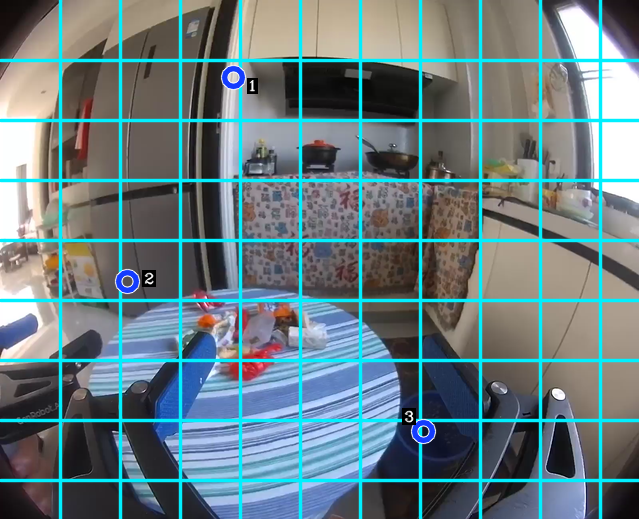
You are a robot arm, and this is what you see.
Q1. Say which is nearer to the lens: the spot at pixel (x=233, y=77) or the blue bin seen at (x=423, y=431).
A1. The blue bin seen at (x=423, y=431) sits closer.

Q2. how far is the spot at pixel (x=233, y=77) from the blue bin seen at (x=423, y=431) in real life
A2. Best guess: 166.3 centimetres.

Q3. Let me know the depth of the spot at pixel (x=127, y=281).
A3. Roughly 121.1 centimetres.

